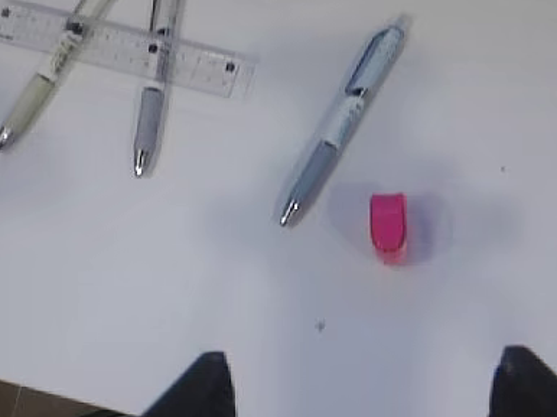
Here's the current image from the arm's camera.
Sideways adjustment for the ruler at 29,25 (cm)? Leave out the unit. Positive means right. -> -19.9
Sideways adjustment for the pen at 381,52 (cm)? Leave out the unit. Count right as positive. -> 2.1
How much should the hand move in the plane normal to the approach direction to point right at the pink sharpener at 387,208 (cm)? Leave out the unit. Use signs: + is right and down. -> 2.1, 7.5
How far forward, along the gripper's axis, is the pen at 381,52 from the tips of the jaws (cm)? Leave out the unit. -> 32.4
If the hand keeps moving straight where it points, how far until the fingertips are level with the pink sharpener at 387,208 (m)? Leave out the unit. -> 0.242
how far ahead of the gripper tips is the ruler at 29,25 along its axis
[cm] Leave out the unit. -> 36.8
